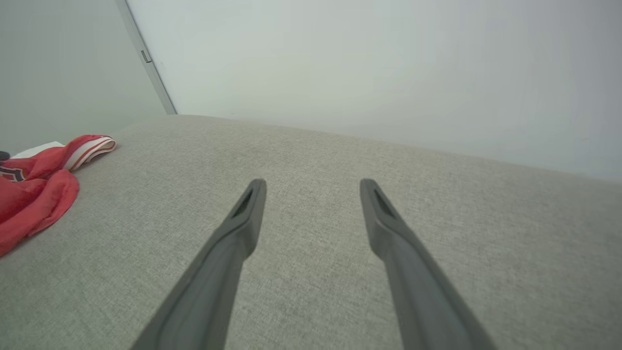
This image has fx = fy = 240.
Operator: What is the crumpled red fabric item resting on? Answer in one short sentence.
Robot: The red fabric item is resting on the grey, speckled surface.
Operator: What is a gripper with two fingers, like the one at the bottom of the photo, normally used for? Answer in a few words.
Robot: Grasping and picking up objects
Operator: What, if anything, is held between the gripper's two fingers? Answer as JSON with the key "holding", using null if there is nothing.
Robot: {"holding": null}
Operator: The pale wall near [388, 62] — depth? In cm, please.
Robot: Looks like 41.8 cm.
